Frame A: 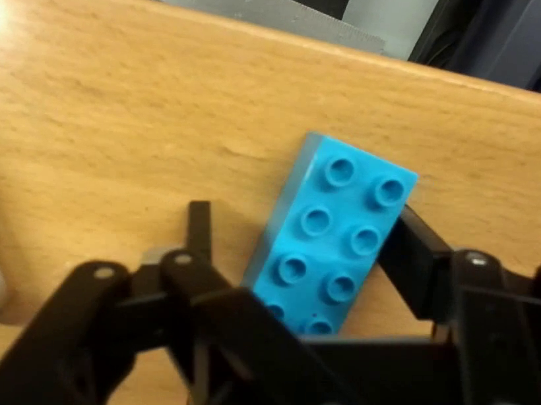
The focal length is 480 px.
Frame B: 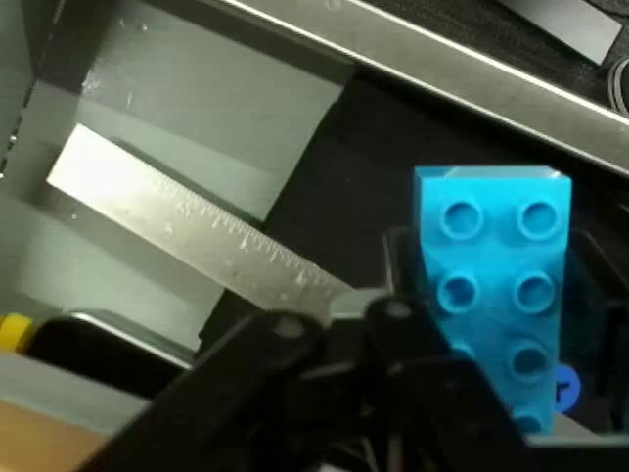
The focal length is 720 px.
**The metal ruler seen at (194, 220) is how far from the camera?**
It's about 30.6 centimetres away.

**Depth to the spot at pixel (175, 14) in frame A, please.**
14.7 centimetres, roughly.

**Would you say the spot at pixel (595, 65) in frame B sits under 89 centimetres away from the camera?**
no

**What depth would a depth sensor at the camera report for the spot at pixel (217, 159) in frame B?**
About 32.7 centimetres from the camera.

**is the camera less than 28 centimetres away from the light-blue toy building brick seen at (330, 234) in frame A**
yes

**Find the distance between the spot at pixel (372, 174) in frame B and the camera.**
About 31.1 centimetres.

